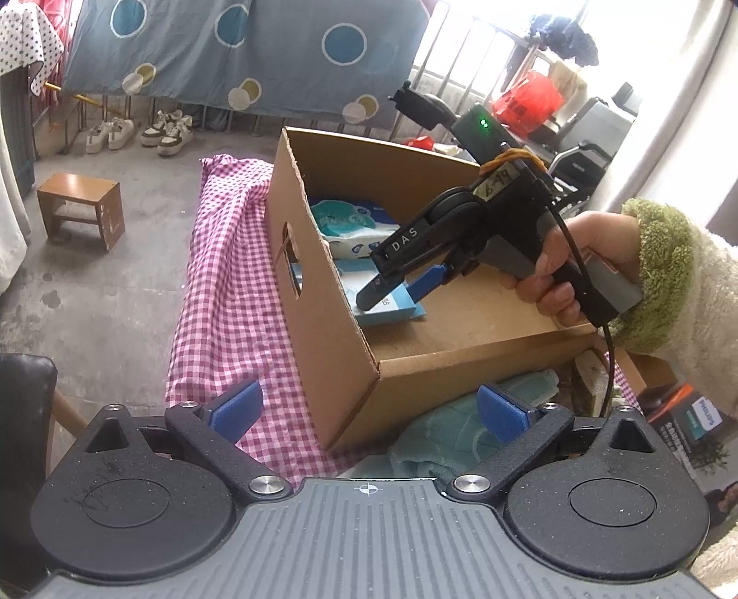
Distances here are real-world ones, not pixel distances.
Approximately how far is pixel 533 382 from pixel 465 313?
0.160 m

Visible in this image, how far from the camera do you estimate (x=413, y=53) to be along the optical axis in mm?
1295

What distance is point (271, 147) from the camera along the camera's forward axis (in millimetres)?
1469

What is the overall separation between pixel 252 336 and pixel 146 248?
821mm

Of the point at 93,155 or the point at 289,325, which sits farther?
the point at 93,155

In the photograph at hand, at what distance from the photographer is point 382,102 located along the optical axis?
4.838ft

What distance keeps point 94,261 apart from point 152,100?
3.221 ft

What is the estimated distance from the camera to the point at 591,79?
140.4cm

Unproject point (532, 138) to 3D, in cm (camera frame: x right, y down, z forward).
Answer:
(70.9, -72.0, 126.4)

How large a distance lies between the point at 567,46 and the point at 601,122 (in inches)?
15.71

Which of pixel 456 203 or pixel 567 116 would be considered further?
pixel 567 116

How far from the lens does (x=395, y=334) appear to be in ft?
1.039

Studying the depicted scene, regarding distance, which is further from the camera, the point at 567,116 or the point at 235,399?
the point at 567,116

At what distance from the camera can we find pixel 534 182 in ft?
0.551

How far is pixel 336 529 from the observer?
4.6 centimetres

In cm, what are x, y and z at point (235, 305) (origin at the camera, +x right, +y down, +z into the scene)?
(-11.5, 0.2, 28.0)

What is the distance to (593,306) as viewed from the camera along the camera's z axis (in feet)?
0.606
